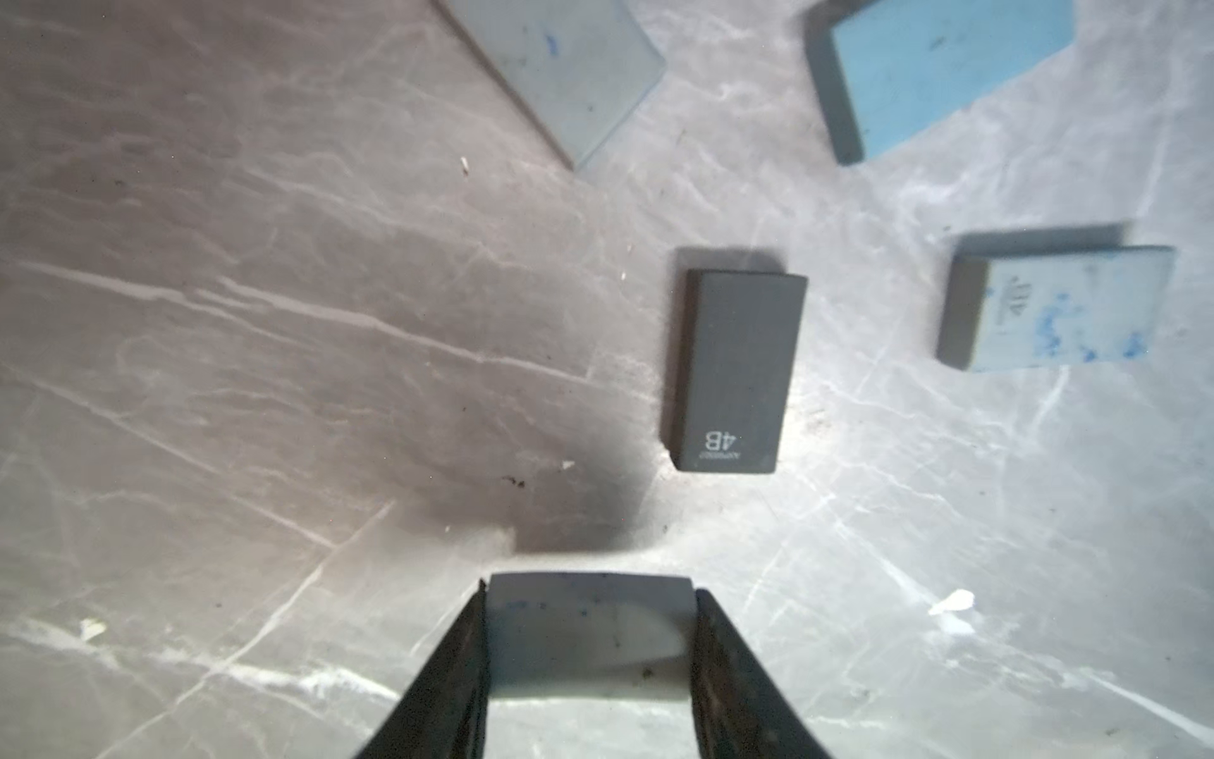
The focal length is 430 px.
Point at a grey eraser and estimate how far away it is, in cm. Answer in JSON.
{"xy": [1034, 309], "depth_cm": 9.7}
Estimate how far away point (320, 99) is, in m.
0.086
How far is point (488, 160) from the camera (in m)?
0.091
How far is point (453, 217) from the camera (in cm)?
9.3
